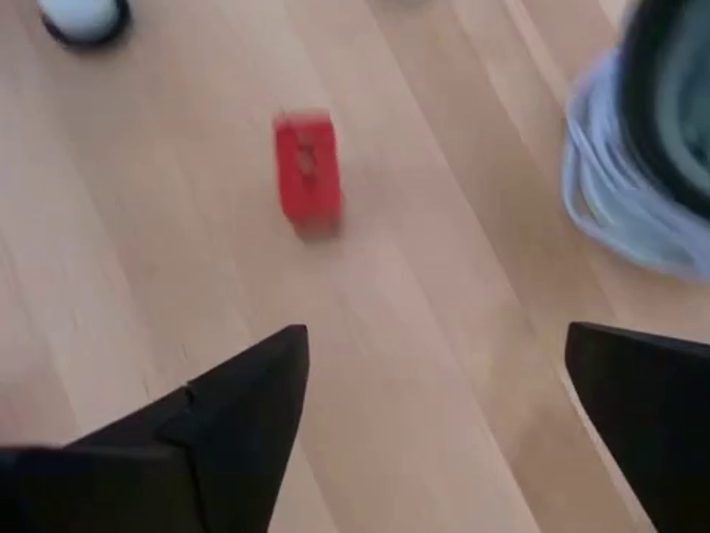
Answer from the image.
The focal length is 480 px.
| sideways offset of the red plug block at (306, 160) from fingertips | Left: 5 centimeters |
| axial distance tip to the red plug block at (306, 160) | 12 centimeters |
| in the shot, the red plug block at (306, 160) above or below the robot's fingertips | Above |
